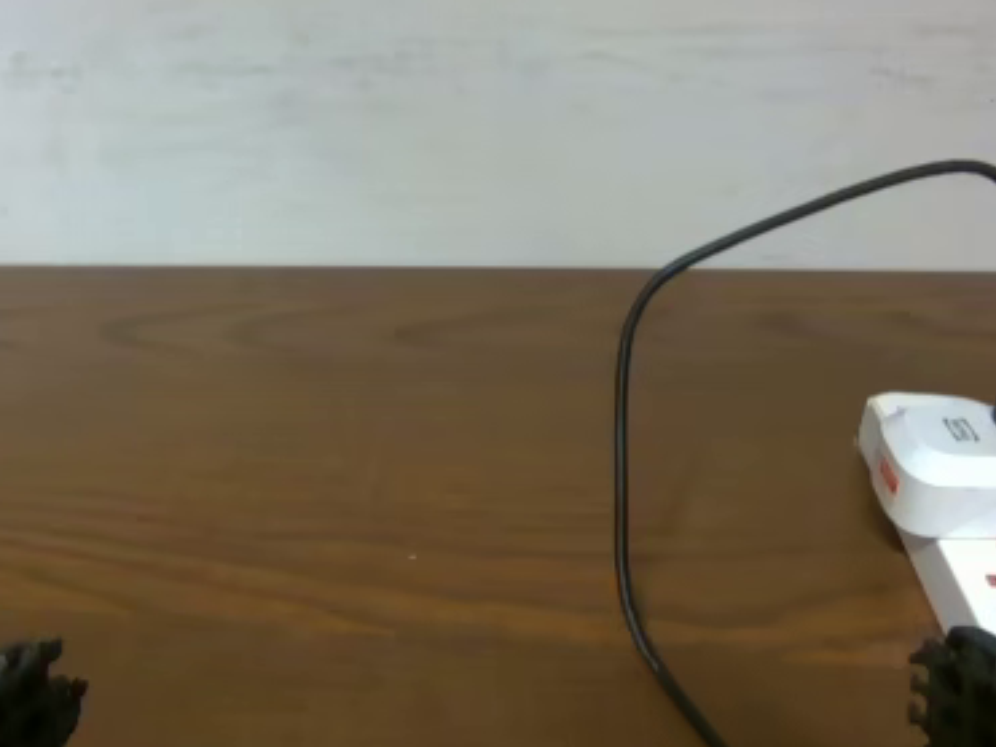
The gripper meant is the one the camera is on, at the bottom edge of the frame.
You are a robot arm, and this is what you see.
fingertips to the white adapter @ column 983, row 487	281 mm
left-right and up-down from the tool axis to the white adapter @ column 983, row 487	181 mm right, 85 mm down
